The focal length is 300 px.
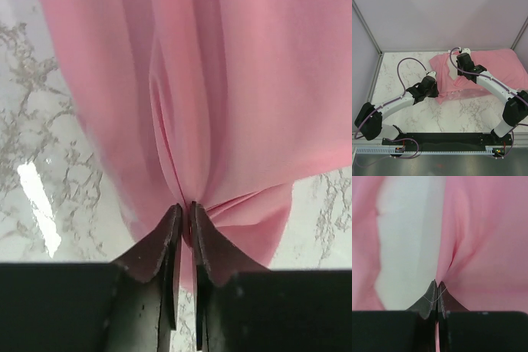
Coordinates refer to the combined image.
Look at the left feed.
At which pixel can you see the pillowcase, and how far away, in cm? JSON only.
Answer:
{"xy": [283, 89], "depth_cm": 21.8}

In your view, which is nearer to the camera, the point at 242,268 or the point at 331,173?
the point at 242,268

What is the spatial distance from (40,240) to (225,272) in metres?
0.193

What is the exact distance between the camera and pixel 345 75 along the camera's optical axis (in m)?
0.223

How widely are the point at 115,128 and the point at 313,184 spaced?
19.1 centimetres

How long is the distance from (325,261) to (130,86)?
252mm

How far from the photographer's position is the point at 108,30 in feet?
0.672

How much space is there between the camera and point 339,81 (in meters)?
0.224

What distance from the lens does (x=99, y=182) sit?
232mm

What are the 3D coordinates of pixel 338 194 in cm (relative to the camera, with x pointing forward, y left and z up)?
(29.0, -16.1, -1.8)

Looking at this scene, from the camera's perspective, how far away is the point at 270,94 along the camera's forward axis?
8.47 inches

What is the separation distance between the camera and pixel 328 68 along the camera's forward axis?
0.221 m

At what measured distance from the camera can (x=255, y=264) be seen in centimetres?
7.7

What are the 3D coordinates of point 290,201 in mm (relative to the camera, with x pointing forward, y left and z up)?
(259, -100, -23)

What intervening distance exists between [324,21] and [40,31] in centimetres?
20.2

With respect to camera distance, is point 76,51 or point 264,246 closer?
point 76,51

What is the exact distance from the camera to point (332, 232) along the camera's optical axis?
295mm

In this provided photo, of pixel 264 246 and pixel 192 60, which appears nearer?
pixel 192 60
